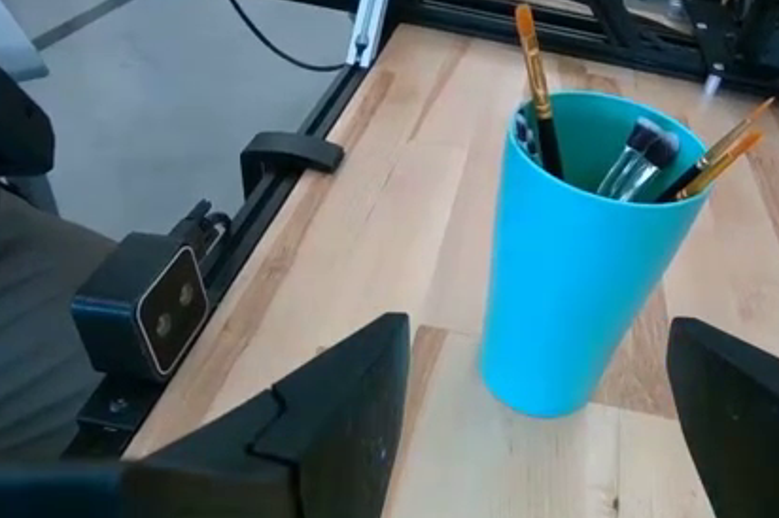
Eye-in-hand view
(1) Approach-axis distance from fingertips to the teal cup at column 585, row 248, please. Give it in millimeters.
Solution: 101
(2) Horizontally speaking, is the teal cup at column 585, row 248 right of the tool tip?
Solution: yes
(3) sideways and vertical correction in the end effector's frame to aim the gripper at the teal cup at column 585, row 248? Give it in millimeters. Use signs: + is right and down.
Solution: (25, 23)
